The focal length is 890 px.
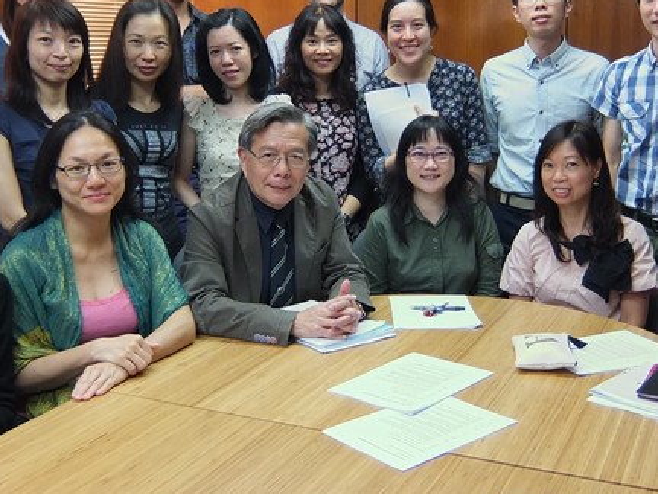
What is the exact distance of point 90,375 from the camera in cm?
198

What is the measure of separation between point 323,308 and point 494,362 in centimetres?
45

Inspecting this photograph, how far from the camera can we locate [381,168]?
3211mm

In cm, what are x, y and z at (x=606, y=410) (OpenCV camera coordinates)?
(57, 33, 183)

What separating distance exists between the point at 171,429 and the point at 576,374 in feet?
2.97

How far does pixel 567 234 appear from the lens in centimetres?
270

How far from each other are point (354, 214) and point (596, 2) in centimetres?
169

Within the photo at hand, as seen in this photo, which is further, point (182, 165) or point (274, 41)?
point (274, 41)

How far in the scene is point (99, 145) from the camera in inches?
84.5

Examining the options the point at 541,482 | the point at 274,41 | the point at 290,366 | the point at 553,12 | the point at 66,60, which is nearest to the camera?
the point at 541,482

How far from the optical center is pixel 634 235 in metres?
2.63

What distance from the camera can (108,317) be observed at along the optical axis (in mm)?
2198

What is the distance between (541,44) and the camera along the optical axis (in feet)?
10.6

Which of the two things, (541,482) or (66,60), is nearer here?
(541,482)

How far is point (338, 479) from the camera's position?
1.55m

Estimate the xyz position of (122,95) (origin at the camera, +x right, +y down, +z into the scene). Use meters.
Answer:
(-0.66, -0.49, 2.87)

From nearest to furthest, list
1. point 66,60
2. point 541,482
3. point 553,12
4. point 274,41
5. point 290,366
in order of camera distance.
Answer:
point 541,482
point 290,366
point 66,60
point 553,12
point 274,41

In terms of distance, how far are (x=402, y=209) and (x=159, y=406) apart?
123 centimetres

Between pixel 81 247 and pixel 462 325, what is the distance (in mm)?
993

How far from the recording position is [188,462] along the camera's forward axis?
162cm

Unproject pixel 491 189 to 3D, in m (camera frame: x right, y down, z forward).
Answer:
(0.66, -0.23, 3.61)

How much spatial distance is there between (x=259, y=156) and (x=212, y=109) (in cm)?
74
